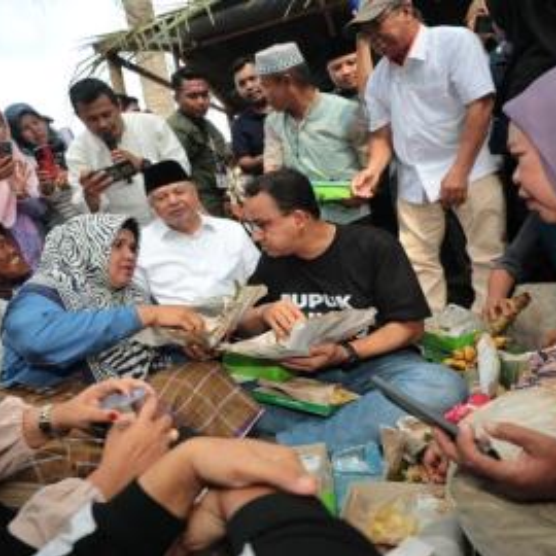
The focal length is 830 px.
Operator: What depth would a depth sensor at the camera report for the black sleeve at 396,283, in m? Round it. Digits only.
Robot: 2.6
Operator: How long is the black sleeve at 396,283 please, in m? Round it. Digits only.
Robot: 0.3
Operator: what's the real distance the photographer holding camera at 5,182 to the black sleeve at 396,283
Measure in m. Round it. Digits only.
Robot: 1.9
